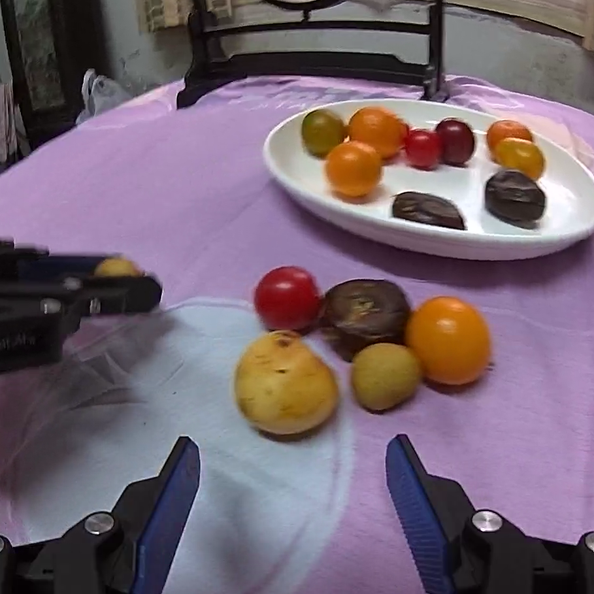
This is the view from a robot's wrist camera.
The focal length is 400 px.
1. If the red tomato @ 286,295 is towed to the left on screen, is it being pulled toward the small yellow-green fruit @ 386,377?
no
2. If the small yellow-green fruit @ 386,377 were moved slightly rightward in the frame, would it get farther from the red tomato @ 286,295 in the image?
yes
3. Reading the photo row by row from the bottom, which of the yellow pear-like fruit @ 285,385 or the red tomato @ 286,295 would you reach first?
the yellow pear-like fruit
